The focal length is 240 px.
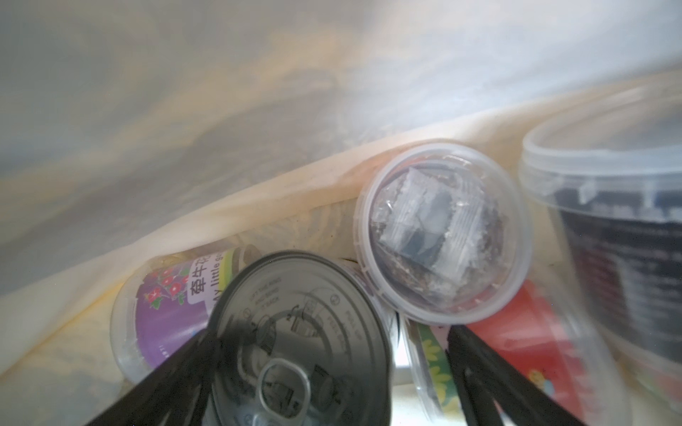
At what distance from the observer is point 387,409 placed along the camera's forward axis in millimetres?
82

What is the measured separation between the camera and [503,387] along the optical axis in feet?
0.218

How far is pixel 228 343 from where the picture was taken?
0.305ft

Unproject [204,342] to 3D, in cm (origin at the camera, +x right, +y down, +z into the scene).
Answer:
(-4.8, 4.6, 8.8)

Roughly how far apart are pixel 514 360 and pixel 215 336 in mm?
125

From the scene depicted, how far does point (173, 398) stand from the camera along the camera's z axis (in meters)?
0.072

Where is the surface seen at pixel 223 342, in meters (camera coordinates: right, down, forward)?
(-0.043, 0.049, 0.093)

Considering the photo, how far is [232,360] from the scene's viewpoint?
9.2 centimetres

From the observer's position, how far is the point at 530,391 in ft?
0.204

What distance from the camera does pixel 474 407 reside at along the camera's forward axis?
81 mm

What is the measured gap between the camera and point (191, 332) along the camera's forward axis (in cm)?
11.8

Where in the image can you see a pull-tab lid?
[296, 318]
